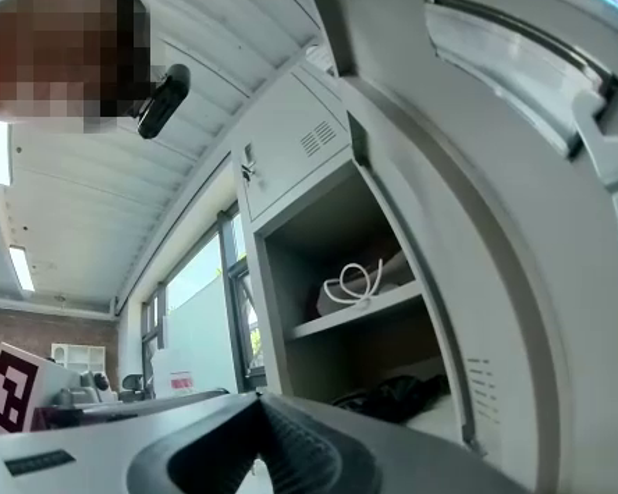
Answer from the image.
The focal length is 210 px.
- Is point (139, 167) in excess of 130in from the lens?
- nope
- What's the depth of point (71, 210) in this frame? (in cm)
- In this image, the depth of point (71, 210) is roughly 140.2cm.
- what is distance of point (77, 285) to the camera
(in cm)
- Looking through the camera, point (77, 285) is about 216.6cm away.
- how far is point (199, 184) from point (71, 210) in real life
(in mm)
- The Euclidean distance from point (71, 210) to point (199, 184) measures 1548mm.
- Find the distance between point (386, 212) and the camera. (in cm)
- From the viewpoint of this photo, point (386, 212) is 29.2cm away.
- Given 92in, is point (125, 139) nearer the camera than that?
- yep
